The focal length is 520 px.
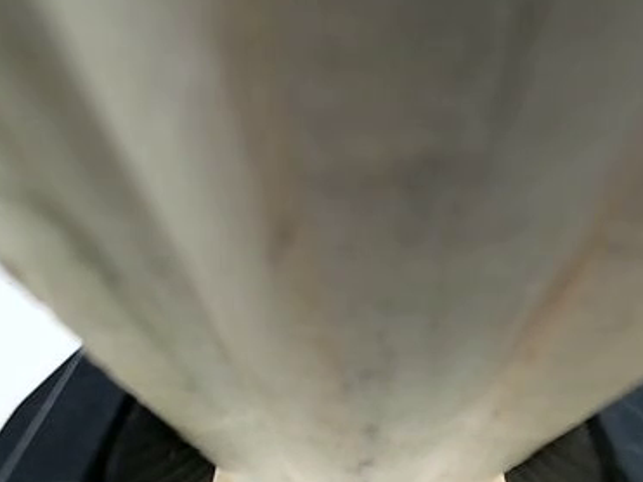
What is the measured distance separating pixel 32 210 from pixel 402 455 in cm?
5.1

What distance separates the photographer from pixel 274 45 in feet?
0.124

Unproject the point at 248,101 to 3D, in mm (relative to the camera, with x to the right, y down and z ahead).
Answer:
(-6, -11, 40)

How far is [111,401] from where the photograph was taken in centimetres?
6.4

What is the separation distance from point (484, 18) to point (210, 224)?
2.9 cm

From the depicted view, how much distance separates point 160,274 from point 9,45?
0.023 meters

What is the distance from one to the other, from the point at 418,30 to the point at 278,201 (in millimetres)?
18

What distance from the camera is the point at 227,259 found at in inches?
1.99

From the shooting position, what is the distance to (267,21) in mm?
37

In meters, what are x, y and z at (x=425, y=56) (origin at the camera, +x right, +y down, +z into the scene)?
(0.007, -0.013, 0.037)

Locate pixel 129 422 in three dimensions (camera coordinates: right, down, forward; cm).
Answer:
(-2.1, 2.0, 6.3)

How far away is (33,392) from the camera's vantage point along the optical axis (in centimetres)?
6.6

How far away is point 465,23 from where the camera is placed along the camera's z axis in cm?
3.5

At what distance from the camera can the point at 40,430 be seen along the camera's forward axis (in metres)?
0.063

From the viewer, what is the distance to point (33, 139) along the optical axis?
0.045 m

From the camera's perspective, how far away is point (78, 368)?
2.65 inches
